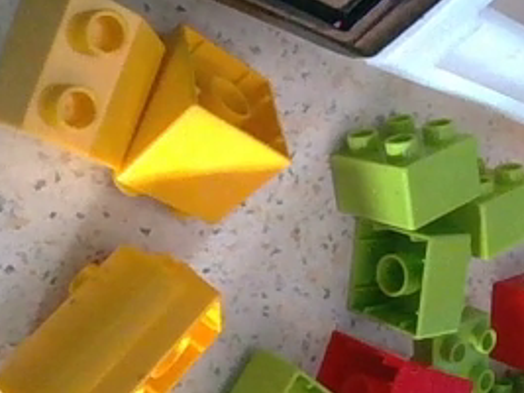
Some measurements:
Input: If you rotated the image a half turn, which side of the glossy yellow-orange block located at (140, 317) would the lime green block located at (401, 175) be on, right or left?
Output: Left.
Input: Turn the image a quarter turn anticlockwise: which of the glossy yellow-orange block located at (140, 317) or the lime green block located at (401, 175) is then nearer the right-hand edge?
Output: The glossy yellow-orange block.
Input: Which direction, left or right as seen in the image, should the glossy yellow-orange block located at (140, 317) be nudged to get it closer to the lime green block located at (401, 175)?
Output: Right.
